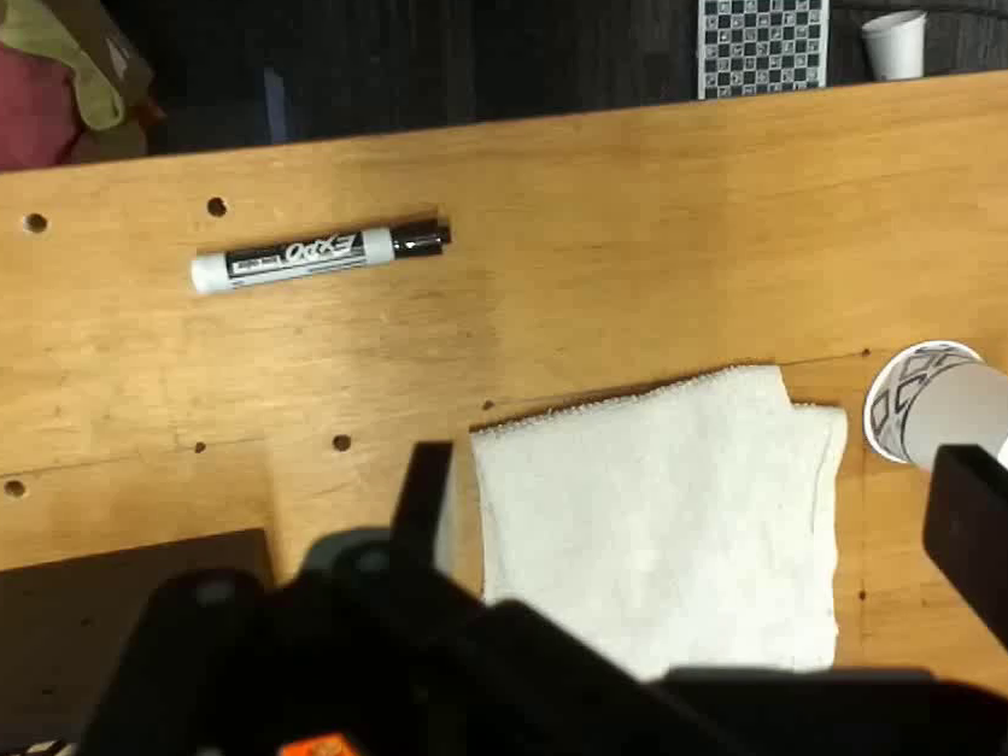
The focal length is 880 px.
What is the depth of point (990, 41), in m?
1.442
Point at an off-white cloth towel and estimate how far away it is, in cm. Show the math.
Position in the image: (661, 490)
Endpoints: (483, 533), (833, 515)
Apparent size = √((833 − 483)² + (533 − 515)²) = 350 px
True size ≈ 20.2 cm
Distance from the camera = focal length × true size ÷ apparent size = 880 × 20.2 ÷ 350 = 50.8 cm
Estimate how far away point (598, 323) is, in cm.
46.2
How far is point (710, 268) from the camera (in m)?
0.464
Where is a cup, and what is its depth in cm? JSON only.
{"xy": [939, 403], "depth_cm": 45.7}
